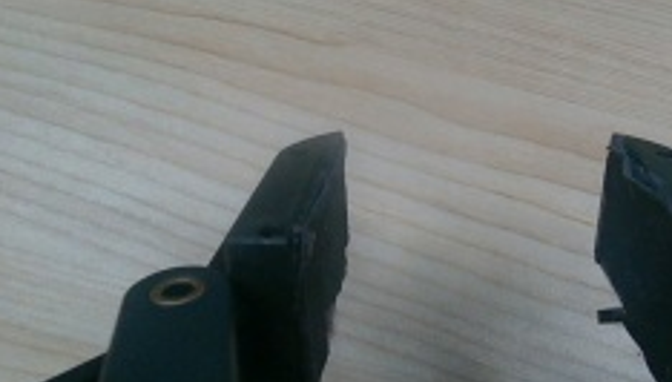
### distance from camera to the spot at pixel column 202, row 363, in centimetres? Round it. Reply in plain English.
The estimated depth of the spot at pixel column 202, row 363 from the camera is 6 centimetres.

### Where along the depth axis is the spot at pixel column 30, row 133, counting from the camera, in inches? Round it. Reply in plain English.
The spot at pixel column 30, row 133 appears at a camera distance of 6 inches.

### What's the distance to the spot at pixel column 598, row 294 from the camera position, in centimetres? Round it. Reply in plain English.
Seen from the camera, the spot at pixel column 598, row 294 lies at a depth of 14 centimetres.

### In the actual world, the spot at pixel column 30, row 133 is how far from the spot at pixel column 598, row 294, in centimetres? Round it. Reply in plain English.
The actual distance between the spot at pixel column 30, row 133 and the spot at pixel column 598, row 294 is close to 14 centimetres.

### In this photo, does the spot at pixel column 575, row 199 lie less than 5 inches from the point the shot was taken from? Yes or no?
No.

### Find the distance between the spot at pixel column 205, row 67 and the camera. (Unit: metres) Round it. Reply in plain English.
The spot at pixel column 205, row 67 lies at roughly 0.18 metres from the camera.

